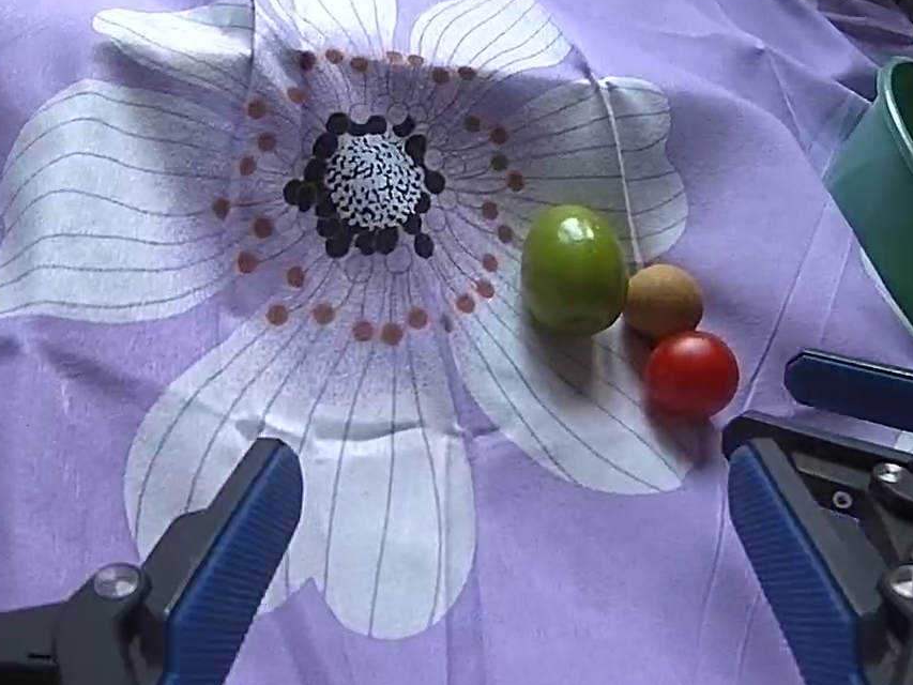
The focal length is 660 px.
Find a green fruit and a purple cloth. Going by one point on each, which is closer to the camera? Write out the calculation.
Green fruit: at (573, 255), depth ≈ 18.8 cm
Purple cloth: at (1, 269), depth ≈ 12.2 cm
Depths: 12.2 < 18.8
Closer to the camera: purple cloth
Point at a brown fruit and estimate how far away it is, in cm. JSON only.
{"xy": [662, 303], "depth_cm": 20.3}
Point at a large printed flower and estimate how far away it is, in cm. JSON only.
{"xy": [364, 182], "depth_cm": 18.8}
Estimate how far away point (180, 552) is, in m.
0.077
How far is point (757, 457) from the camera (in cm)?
10.5
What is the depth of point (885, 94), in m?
0.234
